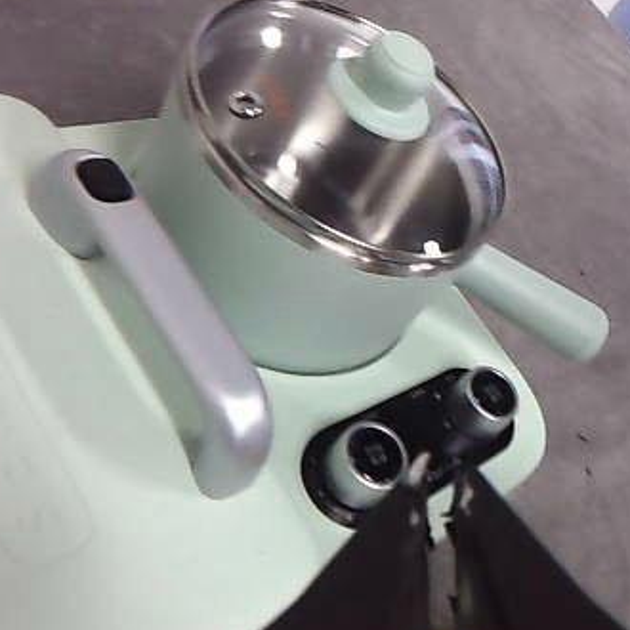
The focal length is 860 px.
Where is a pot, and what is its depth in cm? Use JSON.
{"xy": [310, 251], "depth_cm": 33.7}
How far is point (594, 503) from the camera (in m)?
0.531
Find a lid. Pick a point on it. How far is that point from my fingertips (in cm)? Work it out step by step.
Where the fingertips would meet: at (449, 497), depth: about 12.3 cm
Lid: at (327, 115), depth: about 36.7 cm
Ahead = object depth - fingertip depth = 36.7 - 12.3 = 24.4 cm
Right of the fingertips: about -5.0 cm
Down from the fingertips: about -10.3 cm
Straight-line distance = sqrt(ahead^2 + right^2 + down^2) = sqrt(24.4^2 + (-5.0)^2 + (-10.3)^2) = 27.0 cm
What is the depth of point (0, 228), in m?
0.327
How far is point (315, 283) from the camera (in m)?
0.350
